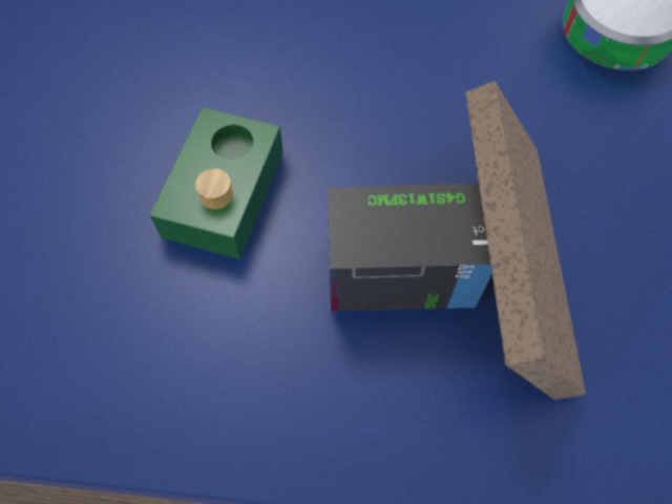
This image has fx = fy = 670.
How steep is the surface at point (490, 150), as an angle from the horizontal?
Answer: 32 deg
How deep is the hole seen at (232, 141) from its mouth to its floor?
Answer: 1.0cm
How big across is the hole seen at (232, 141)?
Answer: 2.8cm
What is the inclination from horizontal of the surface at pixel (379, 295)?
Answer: 90 deg
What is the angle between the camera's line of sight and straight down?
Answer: 27 deg
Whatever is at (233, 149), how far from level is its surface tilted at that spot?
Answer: 0 deg
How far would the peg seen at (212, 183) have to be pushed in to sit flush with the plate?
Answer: 1.3cm
